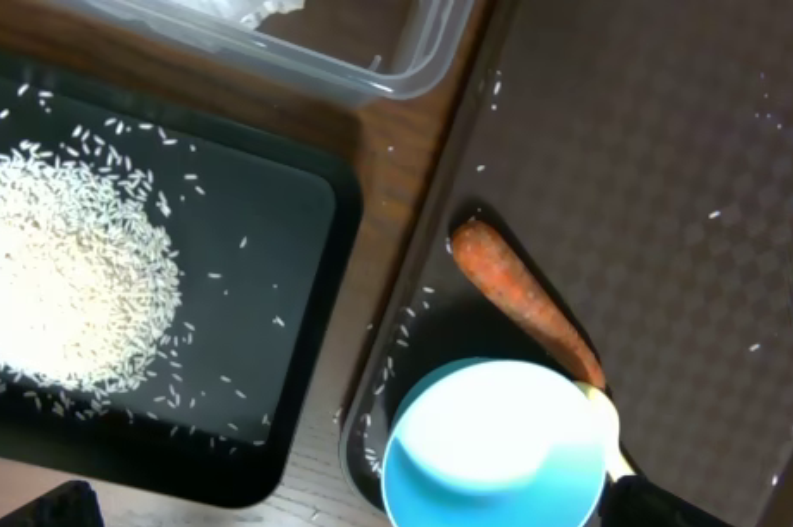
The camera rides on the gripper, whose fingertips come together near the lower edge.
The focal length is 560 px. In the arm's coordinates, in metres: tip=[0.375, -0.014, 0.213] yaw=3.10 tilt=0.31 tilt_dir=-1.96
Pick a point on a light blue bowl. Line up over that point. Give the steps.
Light blue bowl: pixel (478, 524)
Spot straight below the gripper: (302, 307)
Offset right in the picture ≈ 0.102 m
Offset up in the picture ≈ -0.127 m
Picture right, in the arm's axes = (cos(yaw), sin(yaw)) = (cos(3.10), sin(3.10)) = (-0.999, 0.042)
Picture up, in the arm's axes = (-sin(yaw), cos(yaw)) = (-0.042, -0.999)
Move = offset right * picture right + offset up * picture up = 0.102 * (-0.999, 0.042) + (-0.127) * (-0.042, -0.999) = (-0.097, 0.131) m
Target = tip + move = (0.375, -0.014) + (-0.097, 0.131) = (0.278, 0.117) m
Length of the move = sqrt((-0.097)^2 + 0.131^2) = 0.163 m
Lined up already (within 0.02 m)? 0.163 >= 0.02, so no
